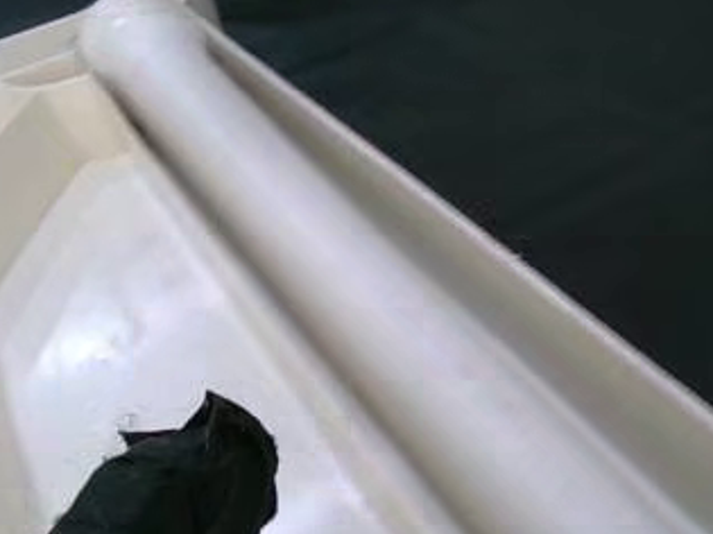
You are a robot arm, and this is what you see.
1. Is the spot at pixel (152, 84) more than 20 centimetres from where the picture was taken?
Yes.
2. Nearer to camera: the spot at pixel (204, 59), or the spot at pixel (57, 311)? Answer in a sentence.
The spot at pixel (57, 311) is the nearer one.
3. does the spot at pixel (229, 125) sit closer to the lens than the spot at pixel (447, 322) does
No.
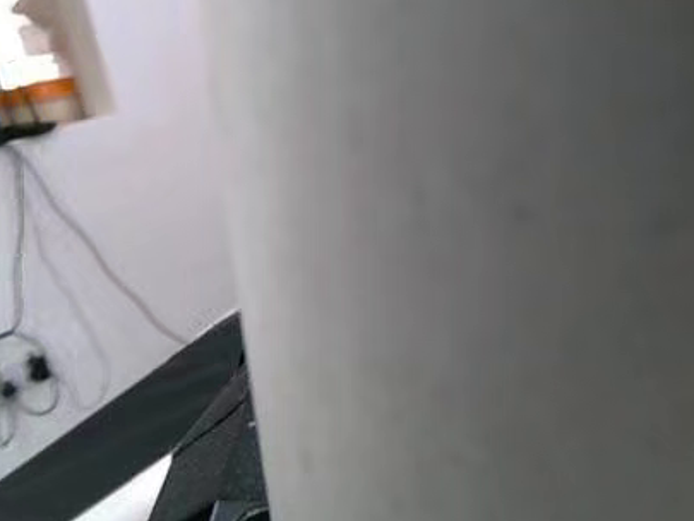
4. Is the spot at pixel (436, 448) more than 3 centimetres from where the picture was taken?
Yes.
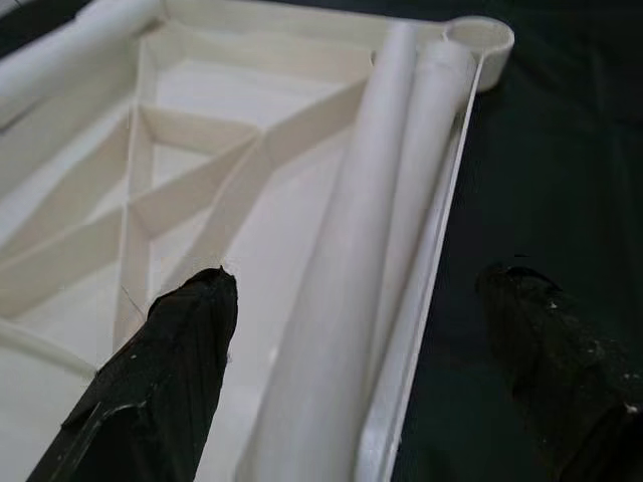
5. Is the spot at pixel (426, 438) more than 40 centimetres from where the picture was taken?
No.
